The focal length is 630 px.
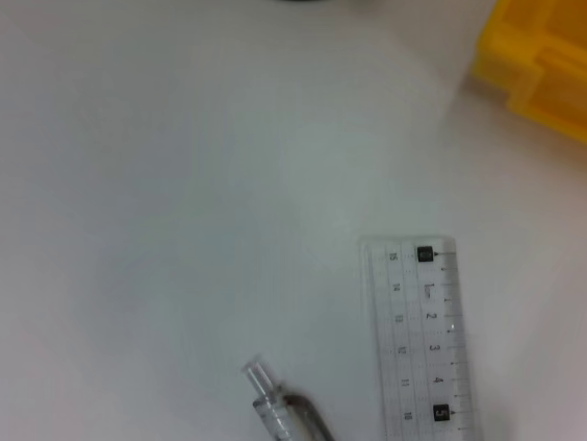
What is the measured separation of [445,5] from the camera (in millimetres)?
208

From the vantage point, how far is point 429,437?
19.2cm

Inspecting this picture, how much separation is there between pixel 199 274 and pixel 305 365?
0.149 feet

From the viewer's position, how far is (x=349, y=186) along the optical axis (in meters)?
0.205

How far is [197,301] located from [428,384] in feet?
0.256

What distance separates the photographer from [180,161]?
211mm

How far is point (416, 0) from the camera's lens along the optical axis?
0.685ft

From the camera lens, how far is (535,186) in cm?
19.9

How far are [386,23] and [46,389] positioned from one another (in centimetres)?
16.3

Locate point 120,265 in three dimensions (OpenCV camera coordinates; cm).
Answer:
(-5.7, 1.5, 21.0)

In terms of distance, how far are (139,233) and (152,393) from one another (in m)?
0.052

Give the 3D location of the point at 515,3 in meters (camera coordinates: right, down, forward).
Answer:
(0.048, -0.047, 0.137)

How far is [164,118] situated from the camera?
0.214m

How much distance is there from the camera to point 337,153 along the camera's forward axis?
20.6 centimetres

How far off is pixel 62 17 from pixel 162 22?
0.114ft

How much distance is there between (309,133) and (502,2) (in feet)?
0.273

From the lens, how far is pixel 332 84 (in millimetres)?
209

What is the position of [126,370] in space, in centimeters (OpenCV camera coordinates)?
(-5.4, 4.9, 20.6)
